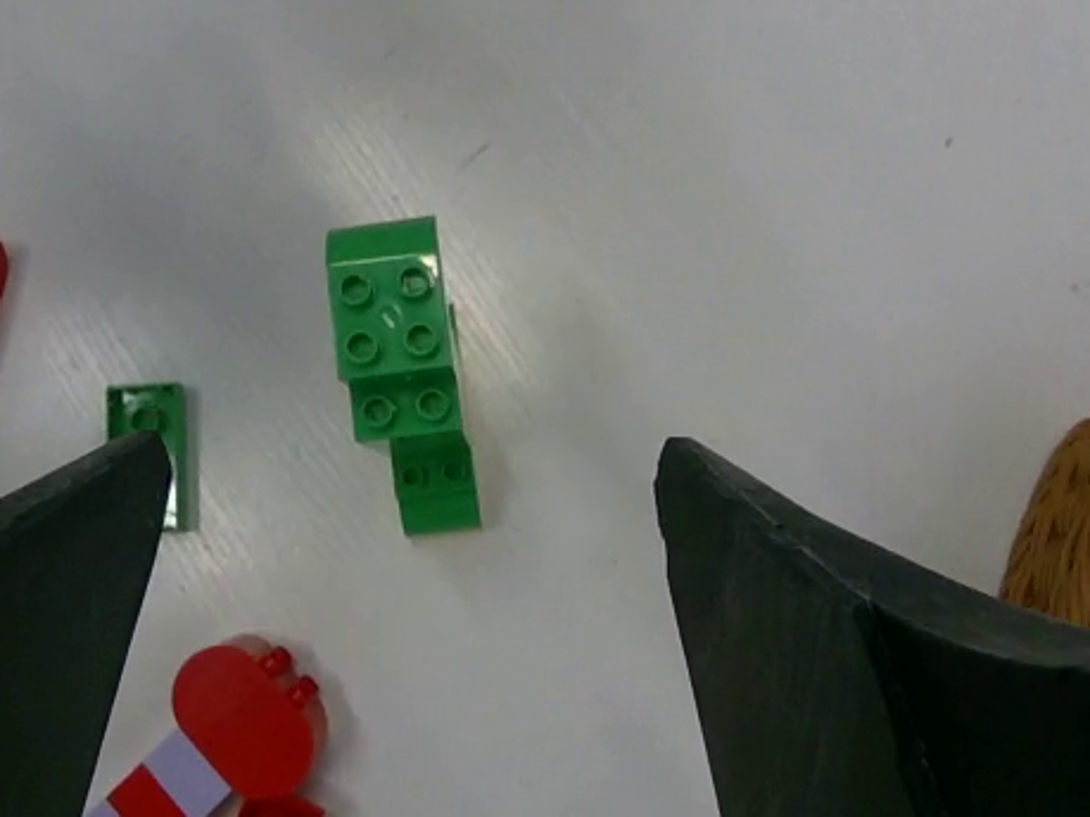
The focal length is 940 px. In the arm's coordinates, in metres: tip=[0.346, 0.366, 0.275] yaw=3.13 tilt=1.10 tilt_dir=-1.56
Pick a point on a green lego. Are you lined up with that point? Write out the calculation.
Green lego: at (134, 407)
Going straight down, the gripper lands at: (467, 512)
Error right in the image: about -0.144 m
Error up in the image: about 0.044 m
Image right, in the arm's axes = (cos(yaw), sin(yaw)) = (cos(3.13), sin(3.13)) = (-1.000, 0.012)
Image up, in the arm's axes = (-sin(yaw), cos(yaw)) = (-0.012, -1.000)
Move = error right * image right + error up * image up = -0.144 * (-1.000, 0.012) + 0.044 * (-0.012, -1.000) = (0.143, -0.046) m
Goal = tip + move = (0.346, 0.366) + (0.143, -0.046) = (0.489, 0.320) m
Distance to move = sqrt(0.143^2 + (-0.046)^2) = 0.150 m
Lined up (within 0.02 m)? 0.150 >= 0.02, so no
